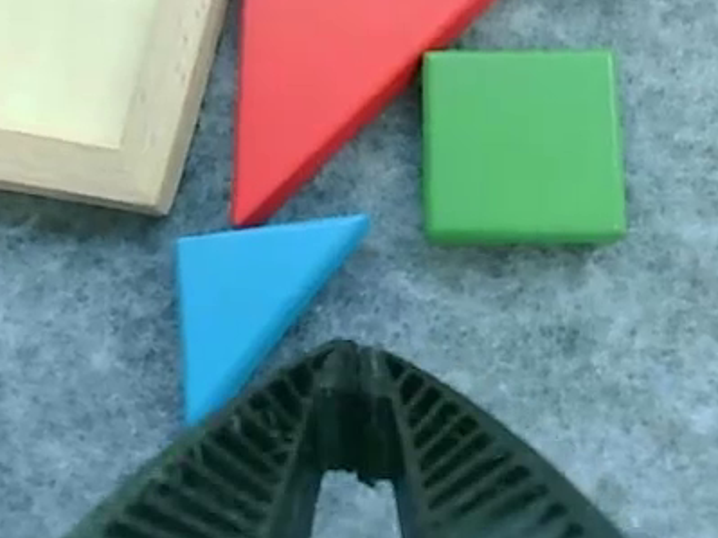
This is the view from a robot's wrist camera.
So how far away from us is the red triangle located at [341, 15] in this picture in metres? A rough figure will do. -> 0.15 metres.
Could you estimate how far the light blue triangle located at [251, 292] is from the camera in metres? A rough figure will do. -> 0.14 metres.
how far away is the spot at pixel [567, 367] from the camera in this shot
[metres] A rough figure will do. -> 0.14 metres.
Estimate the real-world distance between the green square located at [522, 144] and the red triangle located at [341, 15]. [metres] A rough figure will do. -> 0.04 metres.
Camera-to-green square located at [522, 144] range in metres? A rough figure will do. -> 0.14 metres.
